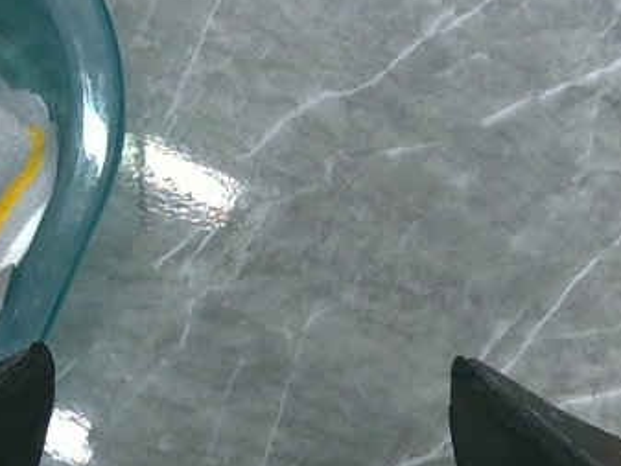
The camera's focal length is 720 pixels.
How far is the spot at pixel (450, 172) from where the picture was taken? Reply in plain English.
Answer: 0.31 metres, roughly.
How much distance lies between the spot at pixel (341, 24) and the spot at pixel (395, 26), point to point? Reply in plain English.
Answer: Just about 0.02 metres.
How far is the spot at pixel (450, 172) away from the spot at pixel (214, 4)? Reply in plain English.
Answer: Somewhere around 0.12 metres.
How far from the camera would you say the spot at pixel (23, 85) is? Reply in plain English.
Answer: The camera is 0.27 metres from the spot at pixel (23, 85).
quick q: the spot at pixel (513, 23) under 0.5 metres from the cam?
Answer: Yes.
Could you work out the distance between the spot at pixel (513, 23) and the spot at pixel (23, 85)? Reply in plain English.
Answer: Close to 0.20 metres.
